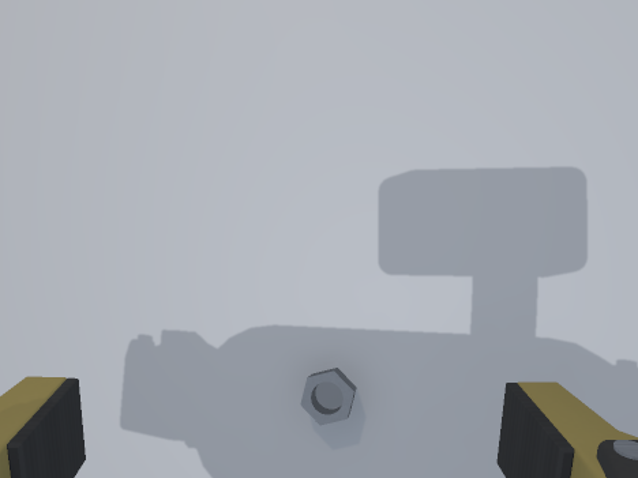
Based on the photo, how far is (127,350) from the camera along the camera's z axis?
6.33 inches

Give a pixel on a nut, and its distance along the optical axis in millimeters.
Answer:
(316, 407), 145 millimeters

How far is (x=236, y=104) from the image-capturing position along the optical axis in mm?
162

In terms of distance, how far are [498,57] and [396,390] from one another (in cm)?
9.2

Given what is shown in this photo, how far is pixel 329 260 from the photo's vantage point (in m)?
0.153

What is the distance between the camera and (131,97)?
0.168 meters

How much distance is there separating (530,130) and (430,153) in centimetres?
2.6

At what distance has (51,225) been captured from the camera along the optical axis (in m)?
0.169

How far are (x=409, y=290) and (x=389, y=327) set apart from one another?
0.011m

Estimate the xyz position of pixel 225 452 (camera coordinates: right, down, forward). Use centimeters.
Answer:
(-2.6, 6.1, 15.3)

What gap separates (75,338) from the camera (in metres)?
0.164

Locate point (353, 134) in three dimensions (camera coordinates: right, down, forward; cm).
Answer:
(1.0, -2.9, 15.5)

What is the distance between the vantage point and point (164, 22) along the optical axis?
16.8 cm

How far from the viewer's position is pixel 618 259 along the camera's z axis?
14.1cm

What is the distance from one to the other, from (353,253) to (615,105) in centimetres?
7.6
